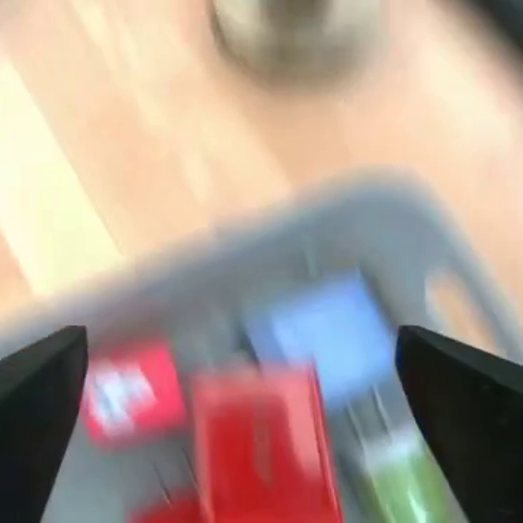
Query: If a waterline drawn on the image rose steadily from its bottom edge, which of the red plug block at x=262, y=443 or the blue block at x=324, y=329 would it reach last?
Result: the blue block
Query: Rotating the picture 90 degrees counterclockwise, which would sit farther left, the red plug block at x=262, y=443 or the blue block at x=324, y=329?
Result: the blue block
